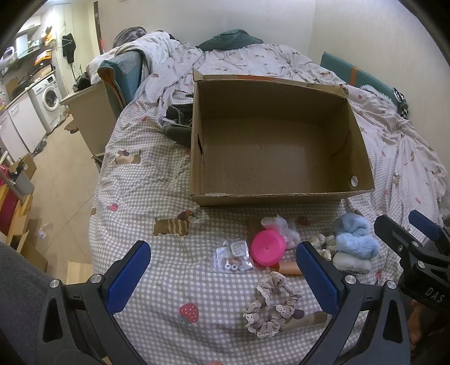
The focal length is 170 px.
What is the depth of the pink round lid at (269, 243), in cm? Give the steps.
Real span ≈ 4.6 cm
Edge pixels: (259, 264), (276, 231)
Span in the image = √((276 - 259)² + (264 - 231)²) = 37 px
Distance = focal length · real span / span in the image = 170 · 4.6 / 37 = 21.1 cm
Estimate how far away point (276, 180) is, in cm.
29.7
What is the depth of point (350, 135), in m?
0.24
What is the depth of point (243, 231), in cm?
25.0
